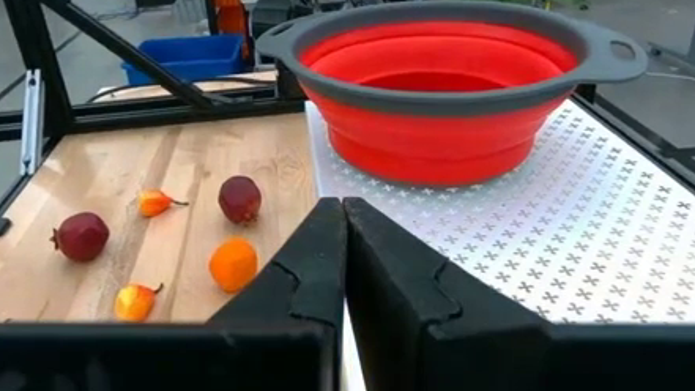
- Tell me the distance from the viewpoint to the dark red fruit seen at (82, 232). Use a full sentence.
- The camera is separated from the dark red fruit seen at (82, 232) by 49.5 cm.
- How wide is the dark red fruit seen at (82, 232), for grasping purposes? Use a full sentence.
- The width across the dark red fruit seen at (82, 232) works out to 4.7 cm.
